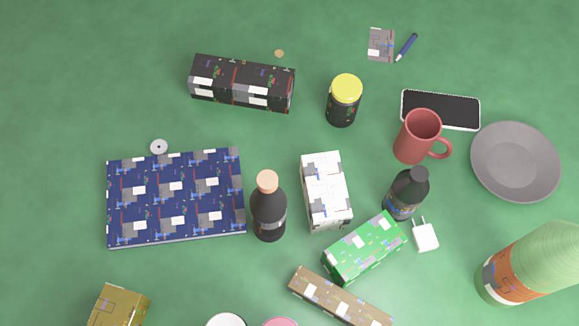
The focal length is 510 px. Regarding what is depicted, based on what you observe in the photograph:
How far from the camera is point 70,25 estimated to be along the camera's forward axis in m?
1.11

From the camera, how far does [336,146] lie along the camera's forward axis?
3.308 feet

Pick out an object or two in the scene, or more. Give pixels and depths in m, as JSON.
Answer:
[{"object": "bottle", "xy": [268, 207], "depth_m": 0.780}, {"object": "card", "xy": [381, 44], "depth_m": 1.108}, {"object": "gear", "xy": [157, 146], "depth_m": 0.987}, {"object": "jar", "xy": [343, 100], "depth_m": 0.927}]

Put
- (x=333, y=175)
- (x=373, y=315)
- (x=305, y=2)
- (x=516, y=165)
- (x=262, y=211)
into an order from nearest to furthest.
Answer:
(x=262, y=211) → (x=373, y=315) → (x=333, y=175) → (x=516, y=165) → (x=305, y=2)

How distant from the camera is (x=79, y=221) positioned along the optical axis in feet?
3.06

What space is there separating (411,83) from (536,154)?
28.1 centimetres

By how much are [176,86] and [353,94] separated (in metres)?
0.37

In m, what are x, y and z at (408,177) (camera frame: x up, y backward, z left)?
(-0.023, -0.828, -0.191)

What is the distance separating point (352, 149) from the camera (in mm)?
1006

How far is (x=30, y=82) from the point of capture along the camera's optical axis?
1049 millimetres

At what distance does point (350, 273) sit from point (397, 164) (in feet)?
0.86

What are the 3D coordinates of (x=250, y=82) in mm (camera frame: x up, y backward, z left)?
(155, -989, 75)

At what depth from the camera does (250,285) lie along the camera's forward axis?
35.26 inches

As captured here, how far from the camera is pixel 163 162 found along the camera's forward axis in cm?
96.5

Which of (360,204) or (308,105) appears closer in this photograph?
(360,204)

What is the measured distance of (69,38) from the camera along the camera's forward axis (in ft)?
3.59

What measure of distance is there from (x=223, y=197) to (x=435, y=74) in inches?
20.35

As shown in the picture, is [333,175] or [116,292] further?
[333,175]
